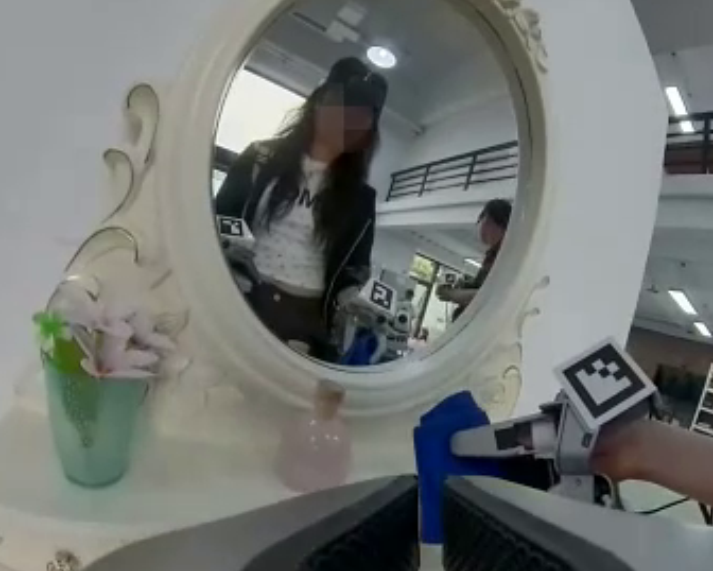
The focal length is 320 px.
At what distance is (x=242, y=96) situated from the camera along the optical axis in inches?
12.27

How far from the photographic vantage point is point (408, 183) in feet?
1.39

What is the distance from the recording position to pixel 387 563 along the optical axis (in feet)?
0.25

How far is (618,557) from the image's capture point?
37mm

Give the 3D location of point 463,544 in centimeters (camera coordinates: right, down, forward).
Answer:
(2.9, 8.1, 7.8)

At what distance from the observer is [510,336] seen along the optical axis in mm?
478

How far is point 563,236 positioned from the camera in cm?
50.8

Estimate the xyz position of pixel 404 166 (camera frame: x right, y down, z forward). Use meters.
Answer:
(0.059, -0.160, 0.416)

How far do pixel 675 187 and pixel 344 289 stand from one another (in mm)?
3200

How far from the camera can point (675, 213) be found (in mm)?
1882

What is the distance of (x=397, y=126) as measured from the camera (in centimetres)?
40.4

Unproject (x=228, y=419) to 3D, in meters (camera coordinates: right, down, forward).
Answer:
(-0.143, 0.139, 0.331)

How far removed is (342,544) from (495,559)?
0.137ft

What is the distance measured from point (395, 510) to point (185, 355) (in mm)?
292

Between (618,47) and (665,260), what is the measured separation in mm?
3854

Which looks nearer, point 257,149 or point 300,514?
point 300,514

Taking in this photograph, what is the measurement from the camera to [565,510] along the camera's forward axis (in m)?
0.06

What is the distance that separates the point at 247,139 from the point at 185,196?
88 millimetres

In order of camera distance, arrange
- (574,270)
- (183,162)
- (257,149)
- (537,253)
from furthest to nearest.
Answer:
(574,270)
(537,253)
(257,149)
(183,162)

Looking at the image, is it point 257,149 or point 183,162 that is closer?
point 183,162

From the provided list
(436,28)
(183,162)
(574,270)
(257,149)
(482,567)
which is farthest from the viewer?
(574,270)

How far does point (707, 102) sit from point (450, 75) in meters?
6.24

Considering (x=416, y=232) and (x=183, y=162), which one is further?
(x=416, y=232)
